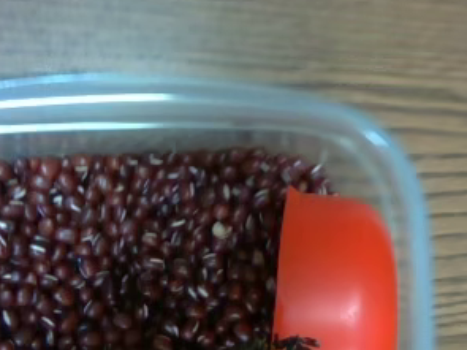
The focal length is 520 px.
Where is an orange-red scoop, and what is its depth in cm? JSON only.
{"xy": [337, 287], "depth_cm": 12.4}
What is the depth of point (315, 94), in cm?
22.3
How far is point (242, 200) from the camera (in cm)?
17.5
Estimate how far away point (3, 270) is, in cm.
15.9
